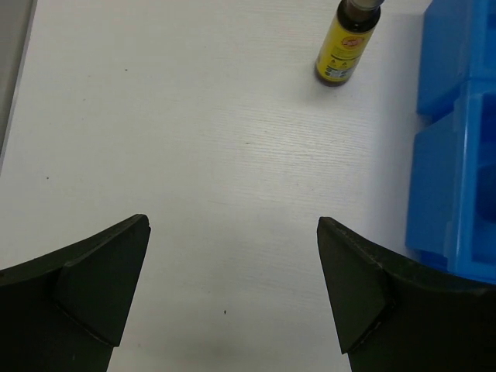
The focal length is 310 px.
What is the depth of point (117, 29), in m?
0.386
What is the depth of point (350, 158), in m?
0.347
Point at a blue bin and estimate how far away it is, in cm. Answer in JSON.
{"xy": [459, 43], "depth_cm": 26.7}
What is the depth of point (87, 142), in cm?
37.4
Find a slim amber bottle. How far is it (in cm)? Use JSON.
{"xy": [357, 17], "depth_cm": 24.5}
